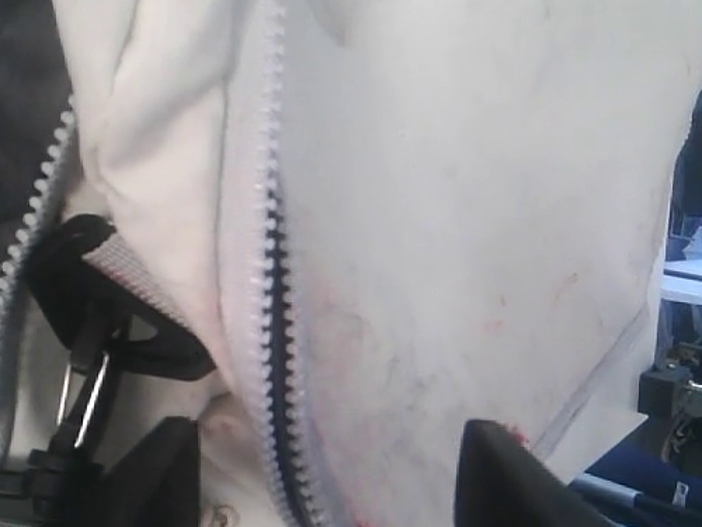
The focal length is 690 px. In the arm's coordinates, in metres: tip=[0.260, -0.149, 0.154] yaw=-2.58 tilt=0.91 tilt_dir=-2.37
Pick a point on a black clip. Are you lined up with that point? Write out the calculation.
Black clip: at (121, 302)
Going straight down, the gripper lands at: (271, 436)
Error right in the picture ≈ -0.010 m
Error up in the picture ≈ 0.023 m
Picture right, in the arm's axes = (cos(yaw), sin(yaw)) = (cos(-2.58), sin(-2.58)) = (-0.846, -0.533)
Picture up, in the arm's axes = (-sin(yaw), cos(yaw)) = (0.533, -0.846)
Move = error right * picture right + error up * picture up = -0.010 * (-0.846, -0.533) + 0.023 * (0.533, -0.846) = (0.021, -0.014) m
New position = tip + move = (0.260, -0.149) + (0.021, -0.014) = (0.281, -0.163) m
Length of the move = sqrt(0.021^2 + (-0.014)^2) = 0.025 m
Lined up (within 0.02 m)? 0.025 >= 0.02, so no
